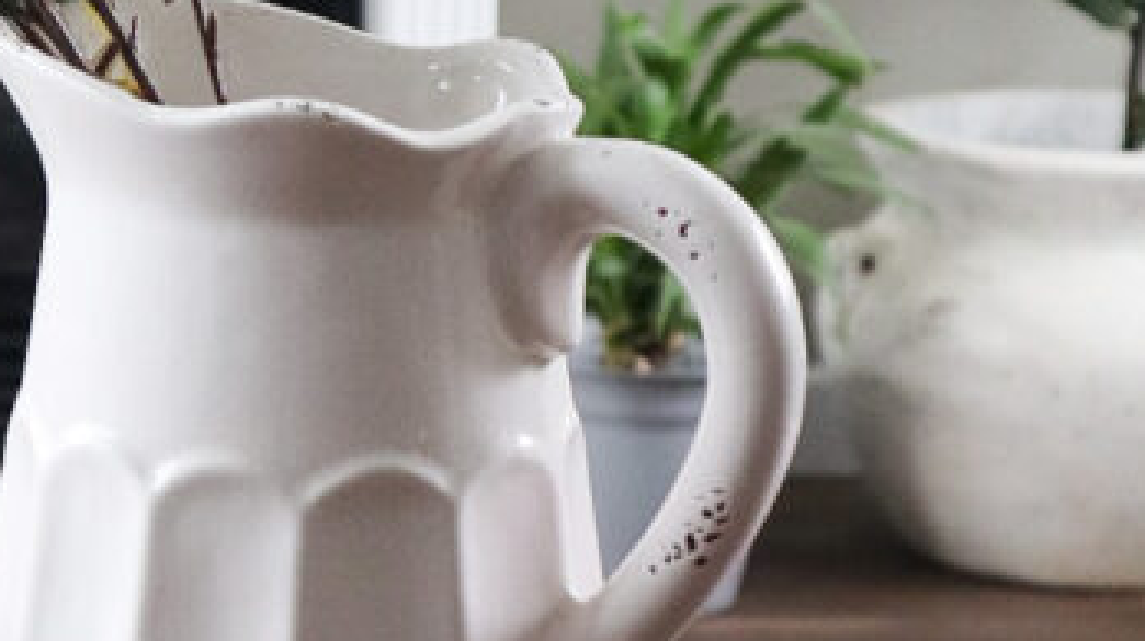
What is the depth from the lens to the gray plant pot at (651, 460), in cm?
255.9
